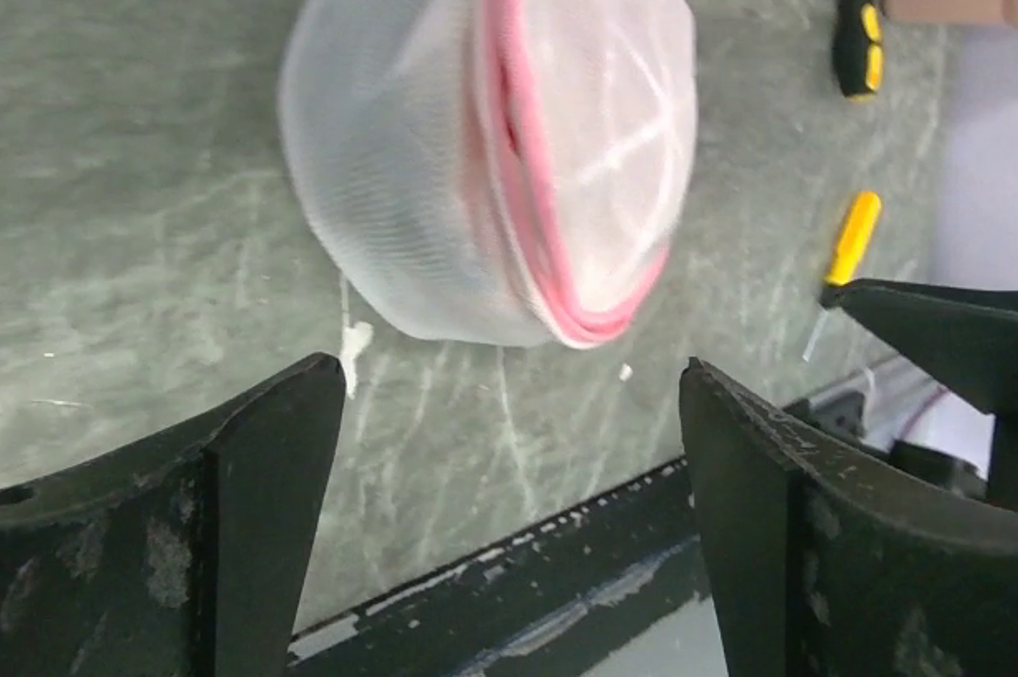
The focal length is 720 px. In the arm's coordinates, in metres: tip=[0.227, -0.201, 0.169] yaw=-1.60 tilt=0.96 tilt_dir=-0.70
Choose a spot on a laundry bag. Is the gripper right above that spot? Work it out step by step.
Laundry bag: at (489, 83)
Going straight down, the gripper lands at: (239, 269)
Offset right in the picture ≈ 0.028 m
Offset up in the picture ≈ 0.062 m
Picture right, in the arm's axes = (cos(yaw), sin(yaw)) = (cos(-1.60), sin(-1.60)) = (-0.029, -1.000)
Picture up, in the arm's axes = (-sin(yaw), cos(yaw)) = (1.000, -0.029)
Move = offset right × picture right + offset up × picture up = 0.028 × (-0.029, -1.000) + 0.062 × (1.000, -0.029) = (0.061, -0.030) m
Goal = tip + move = (0.227, -0.201) + (0.061, -0.030) = (0.288, -0.231) m
Length of the move = √(0.061² + (-0.030)²) = 0.068 m
Lined up (within 0.02 m)? 0.068 ≥ 0.02, so no
